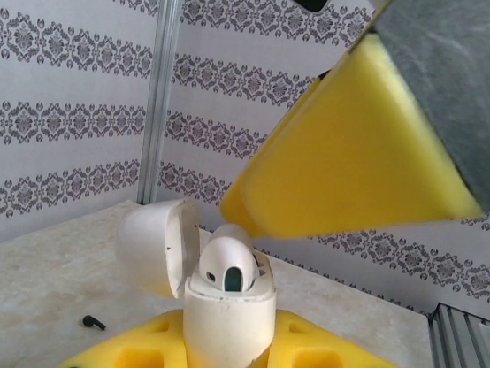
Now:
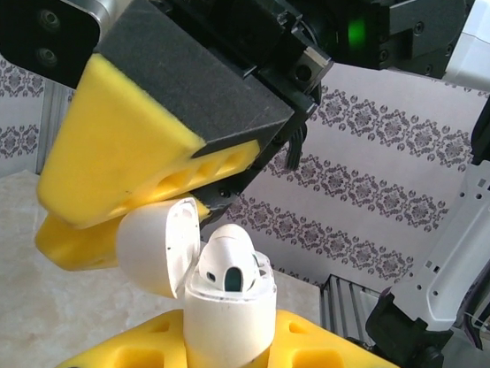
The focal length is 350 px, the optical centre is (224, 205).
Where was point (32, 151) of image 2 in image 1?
[134, 183]
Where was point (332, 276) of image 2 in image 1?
[441, 305]
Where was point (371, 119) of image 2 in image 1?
hidden
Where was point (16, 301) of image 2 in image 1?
[124, 315]
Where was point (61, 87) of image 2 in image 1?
[158, 124]
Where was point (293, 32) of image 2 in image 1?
moved
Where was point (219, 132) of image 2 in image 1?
moved
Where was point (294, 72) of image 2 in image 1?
moved
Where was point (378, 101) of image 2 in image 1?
hidden
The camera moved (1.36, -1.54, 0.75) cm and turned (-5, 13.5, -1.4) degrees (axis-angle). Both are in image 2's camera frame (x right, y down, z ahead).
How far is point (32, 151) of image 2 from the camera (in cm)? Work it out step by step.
Match in image 1: (134, 183)
Lens distortion: small
Corrected for the turn = (134, 183) rotated by (5, -13.5, 1.4) degrees = (38, 145)
Shift in x = 38 - 32 = 6 px, too small to triangulate
Estimated depth ~ 81.4 cm
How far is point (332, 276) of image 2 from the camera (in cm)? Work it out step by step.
Match in image 1: (441, 305)
Lens distortion: small
Corrected for the turn = (441, 305) rotated by (5, -13.5, 1.4) degrees = (335, 268)
Shift in y = 268 - 276 = -8 px, too small to triangulate
Estimated depth ~ 78.0 cm
